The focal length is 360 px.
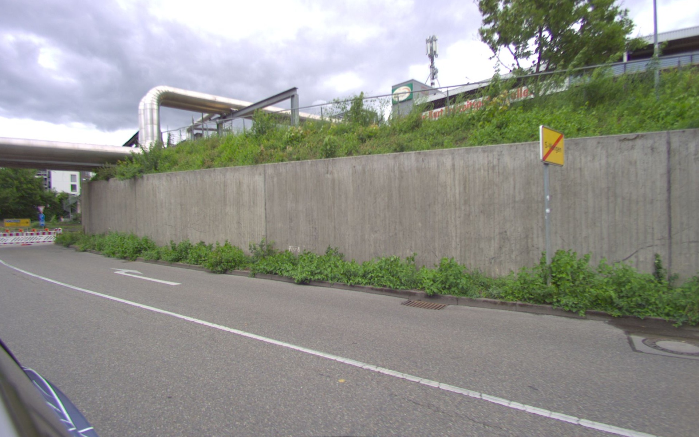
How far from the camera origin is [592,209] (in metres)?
6.75

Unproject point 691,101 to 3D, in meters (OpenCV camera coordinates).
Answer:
(6.68, -2.17, 6.98)

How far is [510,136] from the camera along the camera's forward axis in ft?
27.5

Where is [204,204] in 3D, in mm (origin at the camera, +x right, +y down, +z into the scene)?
(-5407, -497, 14033)

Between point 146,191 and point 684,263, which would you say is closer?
point 684,263

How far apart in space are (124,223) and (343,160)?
48.8ft

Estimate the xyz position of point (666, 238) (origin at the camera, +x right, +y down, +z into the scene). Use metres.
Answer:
(5.48, 0.36, 6.17)

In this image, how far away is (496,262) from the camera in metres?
7.79

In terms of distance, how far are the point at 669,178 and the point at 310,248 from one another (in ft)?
26.7

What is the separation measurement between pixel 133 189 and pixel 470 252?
55.6ft

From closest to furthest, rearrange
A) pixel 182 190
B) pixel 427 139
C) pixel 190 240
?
pixel 427 139, pixel 190 240, pixel 182 190

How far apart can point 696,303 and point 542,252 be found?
245cm

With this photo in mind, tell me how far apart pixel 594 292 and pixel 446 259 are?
2.53m

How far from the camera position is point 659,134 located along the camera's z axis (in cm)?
616

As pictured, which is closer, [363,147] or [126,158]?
[363,147]

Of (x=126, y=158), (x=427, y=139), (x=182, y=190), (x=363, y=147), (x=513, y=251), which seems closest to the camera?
(x=513, y=251)

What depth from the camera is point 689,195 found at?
5.99 meters

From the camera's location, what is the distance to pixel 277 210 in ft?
38.1

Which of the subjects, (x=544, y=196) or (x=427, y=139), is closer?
(x=544, y=196)

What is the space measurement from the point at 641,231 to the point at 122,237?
61.6 ft

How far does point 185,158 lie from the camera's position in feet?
61.2

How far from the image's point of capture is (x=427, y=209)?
28.4 ft

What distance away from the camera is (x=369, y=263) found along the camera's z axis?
9.58 meters
